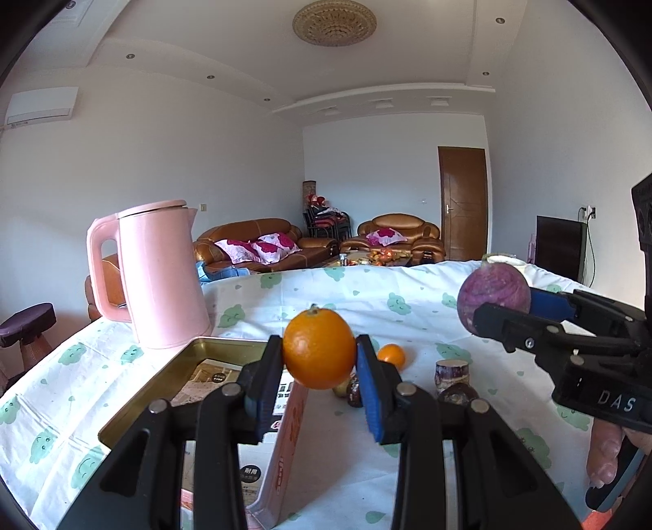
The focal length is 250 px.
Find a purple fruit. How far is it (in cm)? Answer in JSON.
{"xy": [499, 284], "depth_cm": 11.3}
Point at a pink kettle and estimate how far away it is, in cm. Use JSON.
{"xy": [166, 312], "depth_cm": 31.5}
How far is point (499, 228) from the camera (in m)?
3.146
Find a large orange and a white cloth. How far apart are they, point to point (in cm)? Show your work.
Large orange: pixel (318, 339), depth ≈ 10.4 cm
White cloth: pixel (342, 481), depth ≈ 14.3 cm
Gap in the image plane ≈ 13.0 cm
Depth gap = 14.3 − 10.4 = 3.9 cm
Straight-line distance = √(gap in the image plane² + depth gap²) = √(13.0² + 3.9²) = 13.6 cm
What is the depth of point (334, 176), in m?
4.474
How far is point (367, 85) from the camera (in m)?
2.873
